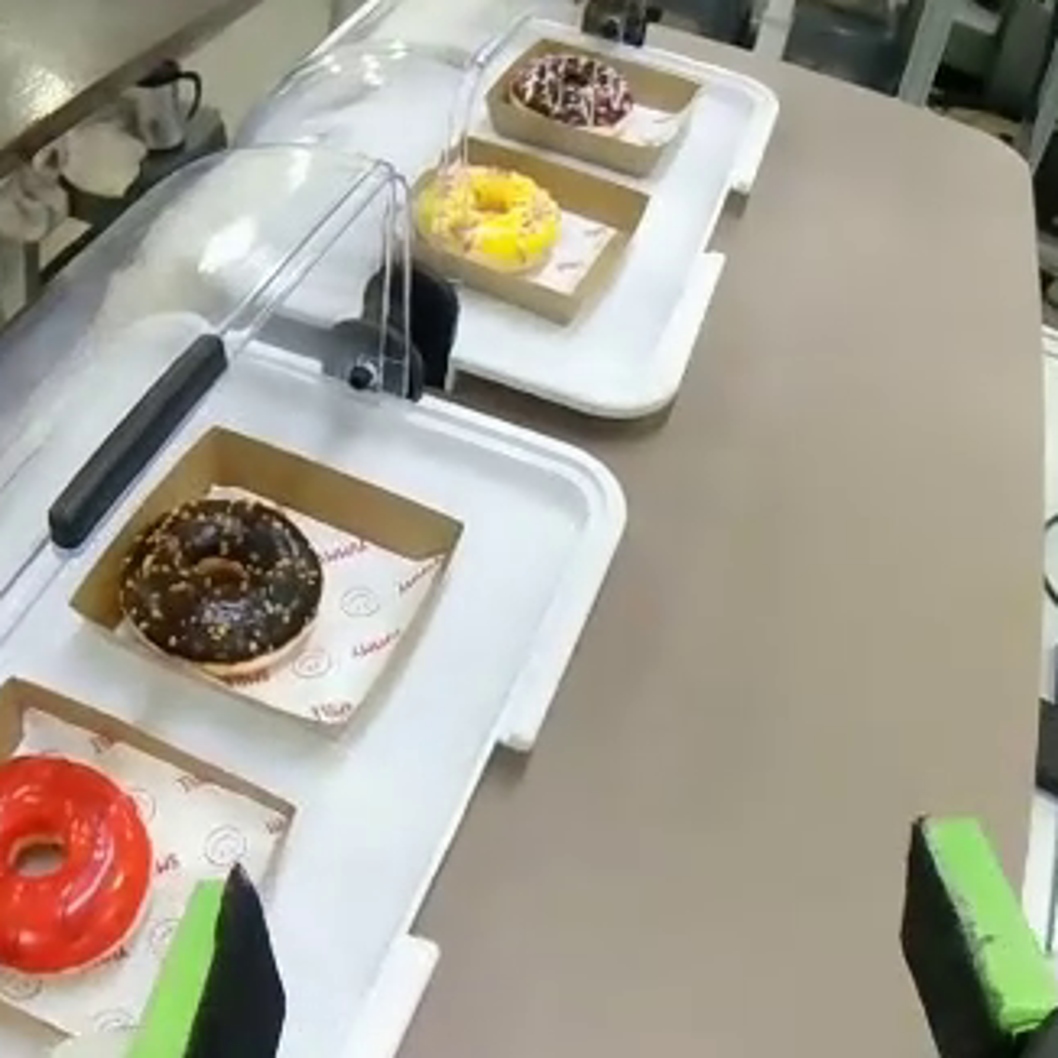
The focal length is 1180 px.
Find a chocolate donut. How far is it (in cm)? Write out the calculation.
Pixel: (219, 592)
Edge pixels: (139, 540), (310, 625)
Span in the image = sqrt((310 - 139)^2 + (625 - 540)^2) = 191 px
True span: about 8.8 cm
Distance = focal length * true span / span in the image = 1180 * 8.8 / 191 = 54.4 cm
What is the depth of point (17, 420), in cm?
37.4
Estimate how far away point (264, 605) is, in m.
0.521
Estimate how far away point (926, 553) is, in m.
0.636
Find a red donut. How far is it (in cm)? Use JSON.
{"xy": [53, 920], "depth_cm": 40.7}
